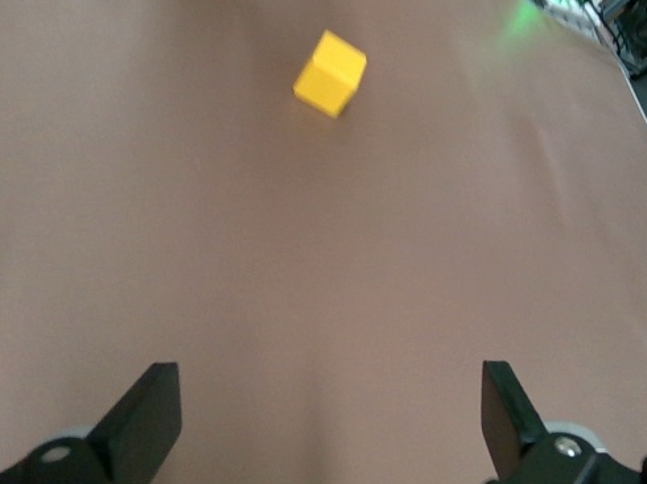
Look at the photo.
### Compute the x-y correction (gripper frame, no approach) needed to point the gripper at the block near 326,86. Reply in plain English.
It's 2.6 cm left and 12.1 cm up in the gripper's frame.

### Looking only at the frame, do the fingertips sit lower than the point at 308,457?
No.

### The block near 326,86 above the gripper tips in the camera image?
Yes.

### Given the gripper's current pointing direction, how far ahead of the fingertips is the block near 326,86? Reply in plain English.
33.4 cm in the pointing direction.

